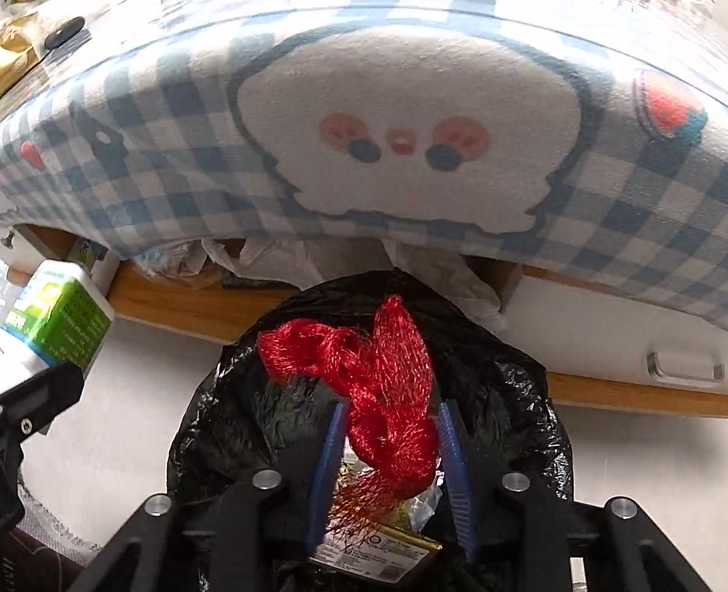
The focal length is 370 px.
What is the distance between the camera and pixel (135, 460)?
I'd say 46.6 cm.

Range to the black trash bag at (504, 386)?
22.9 cm.

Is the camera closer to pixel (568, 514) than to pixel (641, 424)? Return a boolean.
true

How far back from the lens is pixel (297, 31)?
Its depth is about 7.9 cm.

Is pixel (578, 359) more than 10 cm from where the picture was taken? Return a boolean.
true

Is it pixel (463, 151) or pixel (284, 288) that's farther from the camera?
The farther one is pixel (284, 288).

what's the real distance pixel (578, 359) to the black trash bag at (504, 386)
Roughly 10.7 cm.

